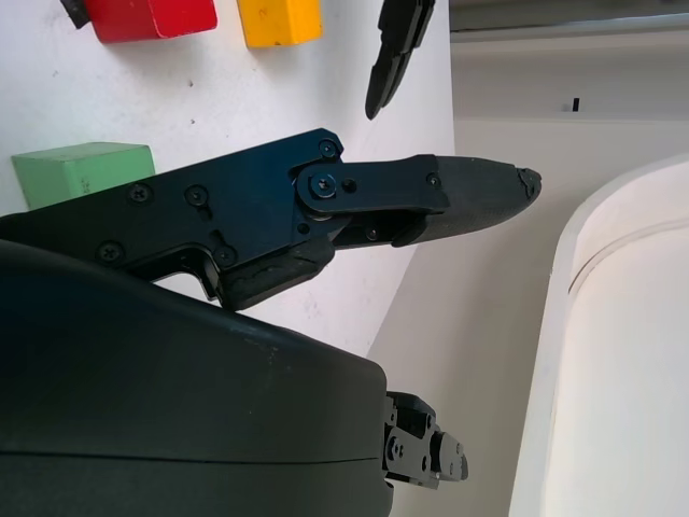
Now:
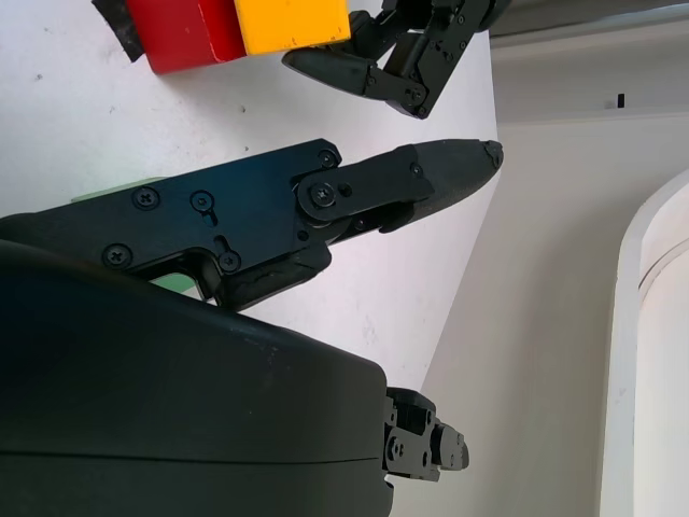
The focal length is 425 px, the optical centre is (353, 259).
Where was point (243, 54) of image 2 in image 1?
[188, 32]
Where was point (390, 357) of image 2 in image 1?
[333, 332]
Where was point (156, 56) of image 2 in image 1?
[102, 25]
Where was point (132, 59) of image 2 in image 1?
[78, 26]
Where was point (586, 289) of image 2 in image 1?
[527, 280]
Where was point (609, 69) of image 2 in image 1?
[569, 73]
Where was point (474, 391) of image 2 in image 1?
[417, 371]
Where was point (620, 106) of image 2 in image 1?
[575, 109]
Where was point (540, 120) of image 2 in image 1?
[501, 116]
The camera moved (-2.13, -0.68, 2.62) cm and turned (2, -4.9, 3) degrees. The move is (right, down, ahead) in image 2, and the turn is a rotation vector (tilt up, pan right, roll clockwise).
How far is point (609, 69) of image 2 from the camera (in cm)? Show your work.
Same point in image 1: (569, 73)
Lens distortion: small
With the camera's turn undone = (569, 73) rotated by (-2, 4.9, -3) degrees = (603, 70)
Parallax in x = 603 - 609 = -6 px, too small to triangulate
Depth ~ 198.1 cm
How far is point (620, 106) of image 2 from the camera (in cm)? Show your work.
Same point in image 1: (575, 109)
Lens distortion: small
With the camera's turn undone = (575, 109) rotated by (-2, 4.9, -3) degrees = (612, 106)
Parallax in x = 612 - 620 = -8 px, too small to triangulate
Depth ~ 170.8 cm
